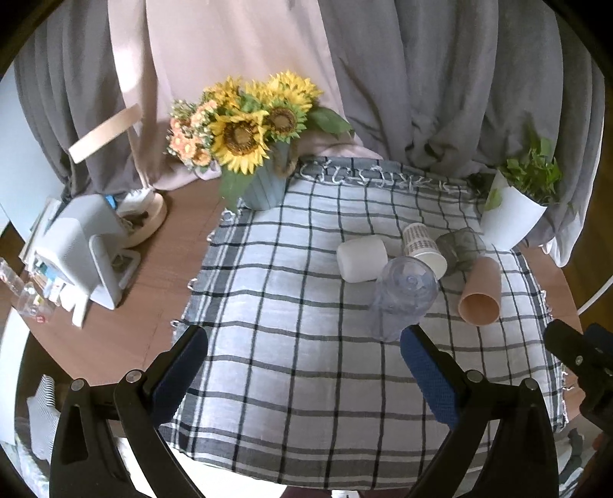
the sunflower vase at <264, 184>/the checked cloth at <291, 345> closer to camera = The checked cloth
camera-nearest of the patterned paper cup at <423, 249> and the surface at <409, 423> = The surface at <409, 423>
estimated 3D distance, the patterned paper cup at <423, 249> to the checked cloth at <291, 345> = 23.9 cm
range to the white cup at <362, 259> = 32.9 cm
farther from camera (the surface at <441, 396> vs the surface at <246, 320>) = The surface at <246, 320>
